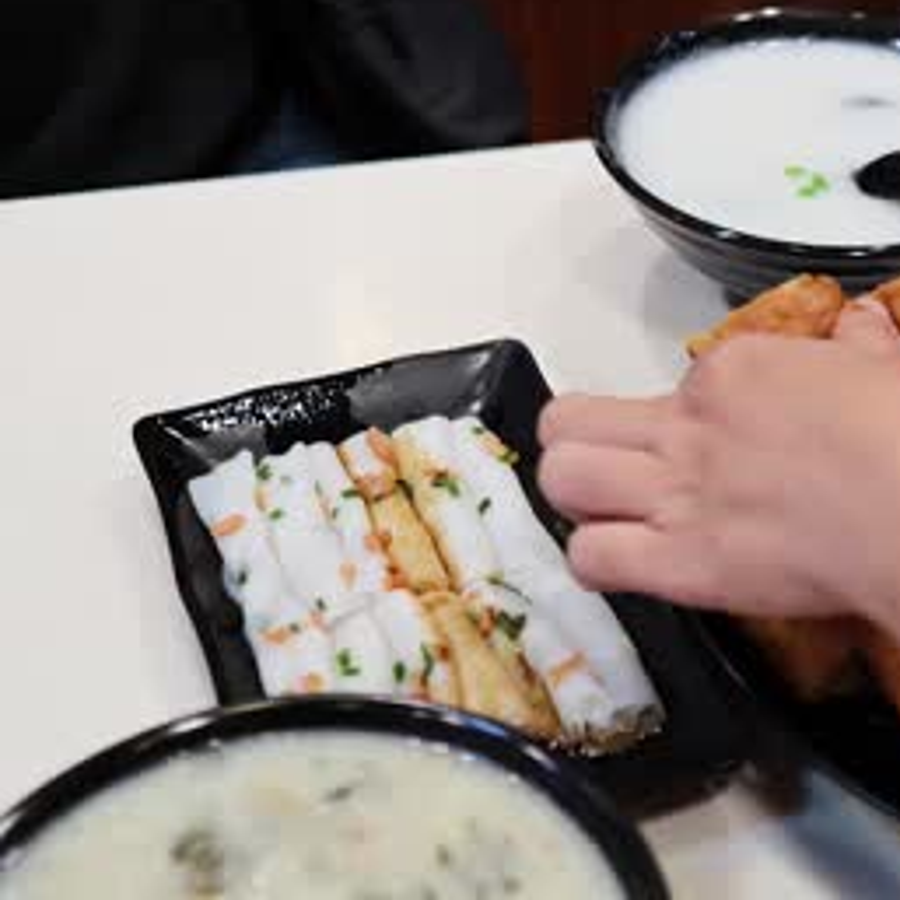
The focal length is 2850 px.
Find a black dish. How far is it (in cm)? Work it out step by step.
Pixel: (393, 404)
Opposite edges: (148, 418), (744, 726)
Apparent size = sqrt((744 - 148)**2 + (726 - 418)**2) = 671 px
Actual size ~ 23.6 cm
Distance = focal length * actual size / apparent size = 2850 * 23.6 / 671 = 100.2 cm
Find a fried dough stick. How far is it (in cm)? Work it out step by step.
Pixel: (782, 313)
Opposite edges: (691, 341), (845, 295)
Apparent size = sqrt((845 - 691)**2 + (341 - 295)**2) = 161 px
Actual size ~ 5.6 cm
Distance = focal length * actual size / apparent size = 2850 * 5.6 / 161 = 99.1 cm
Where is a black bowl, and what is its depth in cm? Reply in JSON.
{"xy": [796, 257], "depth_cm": 105.7}
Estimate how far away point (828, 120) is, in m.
1.177
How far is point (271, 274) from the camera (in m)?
1.140
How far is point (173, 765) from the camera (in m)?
0.836
